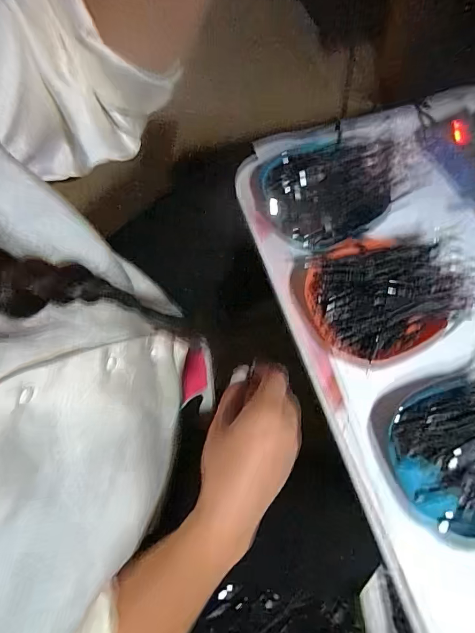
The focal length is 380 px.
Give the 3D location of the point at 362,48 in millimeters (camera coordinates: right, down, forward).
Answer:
(218, -465, 659)

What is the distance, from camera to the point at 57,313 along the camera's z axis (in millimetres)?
255

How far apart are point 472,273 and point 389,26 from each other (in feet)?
1.63

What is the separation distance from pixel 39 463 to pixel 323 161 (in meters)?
0.42

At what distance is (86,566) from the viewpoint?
0.24m

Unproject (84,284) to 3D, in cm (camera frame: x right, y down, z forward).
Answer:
(-11.1, -2.3, 27.6)

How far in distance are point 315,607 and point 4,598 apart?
0.51m

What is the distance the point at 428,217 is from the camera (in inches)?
18.22

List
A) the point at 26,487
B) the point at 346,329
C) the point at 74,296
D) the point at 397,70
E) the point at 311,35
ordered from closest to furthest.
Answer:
the point at 26,487 → the point at 74,296 → the point at 346,329 → the point at 311,35 → the point at 397,70

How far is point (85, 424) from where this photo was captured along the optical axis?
257 mm

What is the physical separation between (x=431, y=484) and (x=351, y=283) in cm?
21.4

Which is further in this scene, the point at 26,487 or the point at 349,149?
the point at 349,149

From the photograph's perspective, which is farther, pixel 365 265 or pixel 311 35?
pixel 311 35

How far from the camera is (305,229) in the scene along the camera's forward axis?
0.44 m

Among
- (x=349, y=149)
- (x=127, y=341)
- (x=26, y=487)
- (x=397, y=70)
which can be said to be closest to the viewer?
(x=26, y=487)

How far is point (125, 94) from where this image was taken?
29.5 centimetres

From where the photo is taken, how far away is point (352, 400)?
404 millimetres

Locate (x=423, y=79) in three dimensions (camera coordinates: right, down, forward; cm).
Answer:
(32.5, -41.3, 66.1)

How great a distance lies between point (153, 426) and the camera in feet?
1.10

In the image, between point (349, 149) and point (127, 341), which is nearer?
point (127, 341)

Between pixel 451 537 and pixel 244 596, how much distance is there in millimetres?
370

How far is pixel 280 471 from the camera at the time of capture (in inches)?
12.10

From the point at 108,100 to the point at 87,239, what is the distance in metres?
0.11
